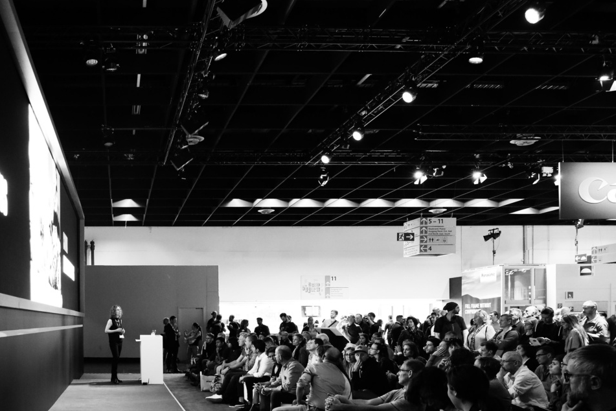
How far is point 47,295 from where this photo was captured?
27.2 ft

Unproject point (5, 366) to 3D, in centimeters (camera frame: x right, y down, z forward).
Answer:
(-197, 105, 522)

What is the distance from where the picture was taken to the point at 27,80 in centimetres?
654

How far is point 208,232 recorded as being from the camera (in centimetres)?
2672

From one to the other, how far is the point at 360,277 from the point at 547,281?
7.90 metres

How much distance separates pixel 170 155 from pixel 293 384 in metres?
7.07

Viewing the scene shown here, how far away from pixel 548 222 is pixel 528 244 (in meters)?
1.20

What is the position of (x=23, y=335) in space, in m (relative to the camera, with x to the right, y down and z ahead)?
(-2.18, 1.00, 6.17)

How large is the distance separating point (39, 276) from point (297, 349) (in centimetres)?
491

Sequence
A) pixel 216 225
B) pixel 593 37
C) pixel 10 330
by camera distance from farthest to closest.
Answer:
1. pixel 216 225
2. pixel 593 37
3. pixel 10 330

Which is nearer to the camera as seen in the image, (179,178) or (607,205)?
(607,205)

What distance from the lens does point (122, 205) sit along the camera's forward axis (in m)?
21.7

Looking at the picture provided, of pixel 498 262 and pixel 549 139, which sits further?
pixel 498 262

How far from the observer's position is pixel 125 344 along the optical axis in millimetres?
21851

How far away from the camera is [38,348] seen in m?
7.49

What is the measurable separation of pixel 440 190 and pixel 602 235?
396 inches

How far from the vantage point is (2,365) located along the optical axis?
16.6 feet

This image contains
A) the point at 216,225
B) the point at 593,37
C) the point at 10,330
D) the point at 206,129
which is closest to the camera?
the point at 10,330

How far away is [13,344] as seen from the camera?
18.5 feet

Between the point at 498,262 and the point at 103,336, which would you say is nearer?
the point at 103,336

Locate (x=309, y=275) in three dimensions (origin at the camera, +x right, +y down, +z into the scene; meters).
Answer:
(0.07, 2.36, 27.08)

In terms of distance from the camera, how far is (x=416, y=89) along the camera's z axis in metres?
10.4

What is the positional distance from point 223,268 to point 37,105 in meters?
19.5
